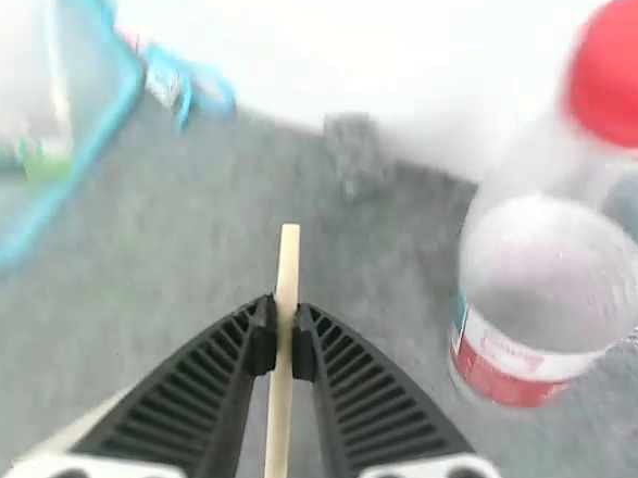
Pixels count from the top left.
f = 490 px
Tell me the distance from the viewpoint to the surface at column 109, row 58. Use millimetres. 421 millimetres.
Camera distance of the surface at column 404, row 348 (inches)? 12.0 inches.
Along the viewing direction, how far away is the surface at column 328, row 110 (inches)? 14.4 inches.
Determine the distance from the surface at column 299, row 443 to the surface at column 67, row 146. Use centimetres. 30.9 centimetres.
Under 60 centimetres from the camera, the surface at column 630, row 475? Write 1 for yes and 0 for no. 1
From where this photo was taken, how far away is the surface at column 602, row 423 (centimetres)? 26.2 centimetres.
